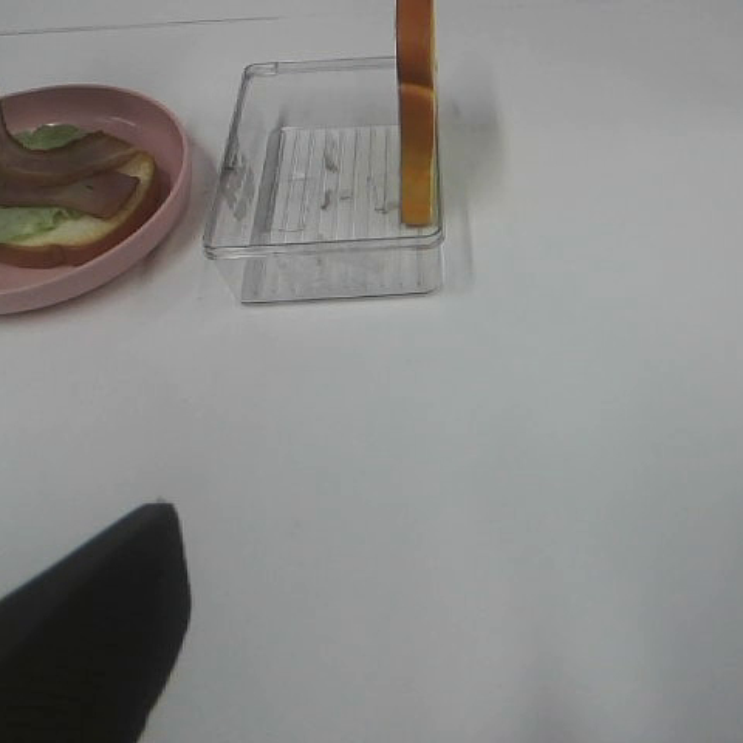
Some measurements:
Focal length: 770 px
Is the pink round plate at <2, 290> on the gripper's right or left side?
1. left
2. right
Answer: 1
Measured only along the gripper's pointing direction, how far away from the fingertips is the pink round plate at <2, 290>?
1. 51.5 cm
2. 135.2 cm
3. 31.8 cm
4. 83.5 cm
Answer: 3
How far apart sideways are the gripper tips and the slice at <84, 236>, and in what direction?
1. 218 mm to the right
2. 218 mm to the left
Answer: 2
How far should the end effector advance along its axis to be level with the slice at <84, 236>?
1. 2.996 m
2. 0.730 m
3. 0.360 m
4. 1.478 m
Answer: 3
